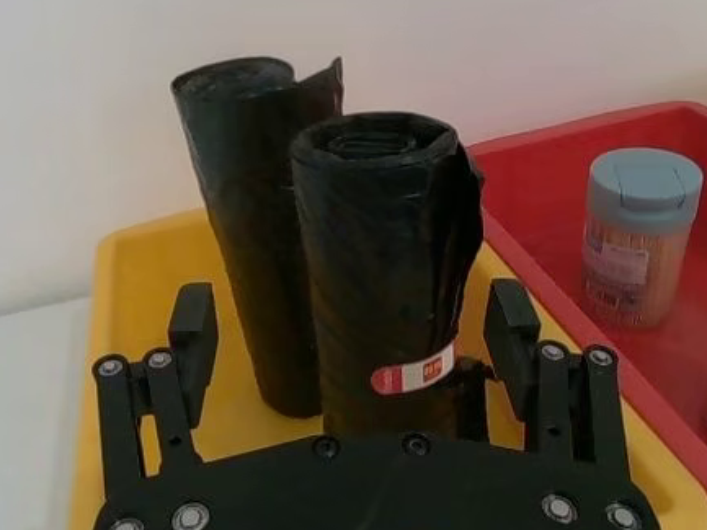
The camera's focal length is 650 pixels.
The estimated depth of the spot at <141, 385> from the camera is 0.153m.
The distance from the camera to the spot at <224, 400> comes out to 0.361m.
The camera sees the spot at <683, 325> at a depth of 0.379m.
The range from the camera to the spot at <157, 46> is 0.388m.
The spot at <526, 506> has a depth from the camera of 0.110m.
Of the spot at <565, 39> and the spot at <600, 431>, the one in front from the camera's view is the spot at <600, 431>.
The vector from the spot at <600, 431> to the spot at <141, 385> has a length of 0.105m.
